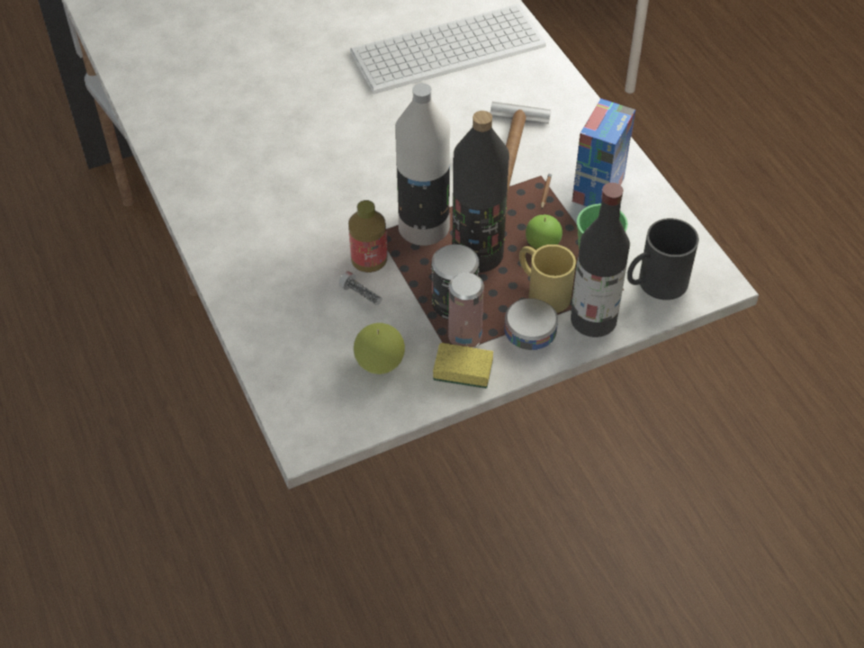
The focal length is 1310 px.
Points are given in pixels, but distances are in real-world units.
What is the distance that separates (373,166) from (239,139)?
0.26m

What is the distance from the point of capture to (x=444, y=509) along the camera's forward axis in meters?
2.95

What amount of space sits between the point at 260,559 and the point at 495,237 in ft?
3.62

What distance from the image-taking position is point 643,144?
3.67 m

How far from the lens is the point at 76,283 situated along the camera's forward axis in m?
3.37

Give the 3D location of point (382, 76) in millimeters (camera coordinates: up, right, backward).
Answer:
(467, -93, -2472)

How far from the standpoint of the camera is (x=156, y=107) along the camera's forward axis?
2445 mm

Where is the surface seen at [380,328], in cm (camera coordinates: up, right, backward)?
(-0.6, -8.0, -202.7)

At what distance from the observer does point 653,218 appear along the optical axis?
7.434ft

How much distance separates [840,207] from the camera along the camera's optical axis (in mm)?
3519

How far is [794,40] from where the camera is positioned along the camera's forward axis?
3.94m

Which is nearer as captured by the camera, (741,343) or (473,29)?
(473,29)

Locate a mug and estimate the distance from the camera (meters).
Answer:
(550, 274), 2.160 meters

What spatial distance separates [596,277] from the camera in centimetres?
198.9

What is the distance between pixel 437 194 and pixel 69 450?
4.430ft

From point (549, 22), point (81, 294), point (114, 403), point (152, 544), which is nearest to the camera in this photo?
point (152, 544)

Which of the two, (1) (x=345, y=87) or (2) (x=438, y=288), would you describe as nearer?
(2) (x=438, y=288)

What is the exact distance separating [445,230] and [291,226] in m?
0.27
